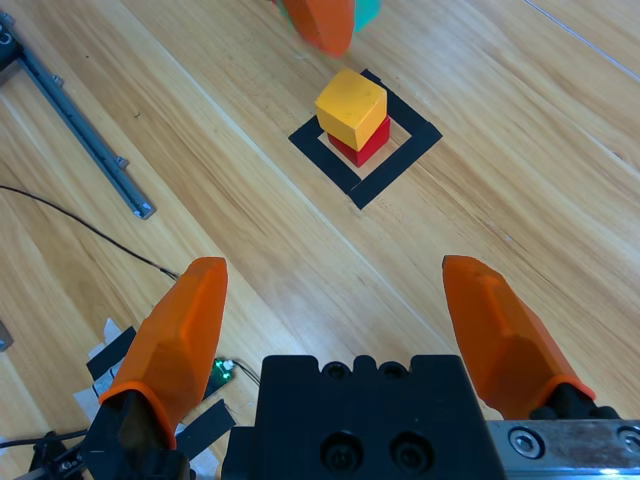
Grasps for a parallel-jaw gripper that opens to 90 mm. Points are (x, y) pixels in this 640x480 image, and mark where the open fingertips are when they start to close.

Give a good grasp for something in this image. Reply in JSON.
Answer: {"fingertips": [[325, 158], [381, 80]]}

